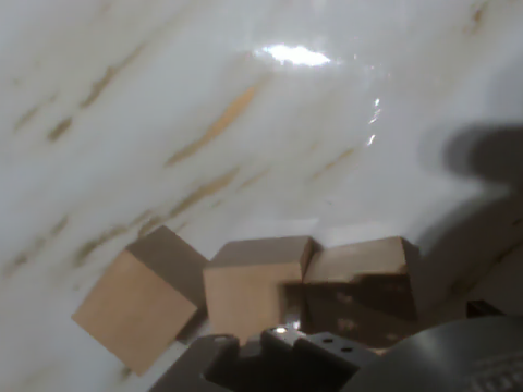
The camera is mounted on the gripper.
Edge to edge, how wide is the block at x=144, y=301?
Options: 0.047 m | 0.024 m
0.047 m
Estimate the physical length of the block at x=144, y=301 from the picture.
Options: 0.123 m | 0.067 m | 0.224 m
0.067 m
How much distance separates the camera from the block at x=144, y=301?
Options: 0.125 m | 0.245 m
0.245 m
